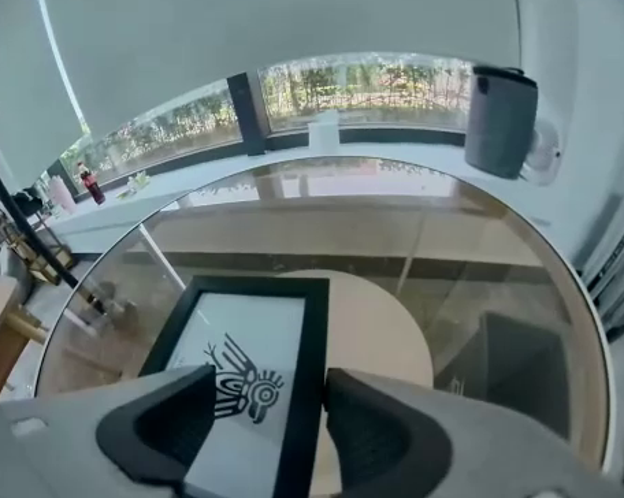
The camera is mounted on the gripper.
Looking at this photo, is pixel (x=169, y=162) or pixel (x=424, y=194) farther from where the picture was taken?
Pixel (x=169, y=162)
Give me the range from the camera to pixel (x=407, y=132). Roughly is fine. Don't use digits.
Seven hundred seven millimetres
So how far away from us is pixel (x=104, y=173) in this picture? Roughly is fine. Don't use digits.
Nine hundred sixty-six millimetres
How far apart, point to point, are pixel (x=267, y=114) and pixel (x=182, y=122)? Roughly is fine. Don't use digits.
Four hundred thirty-four millimetres
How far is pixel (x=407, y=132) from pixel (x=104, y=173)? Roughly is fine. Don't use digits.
One thousand eight hundred three millimetres
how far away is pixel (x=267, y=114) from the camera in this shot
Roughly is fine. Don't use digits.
Seven hundred eighty-six millimetres
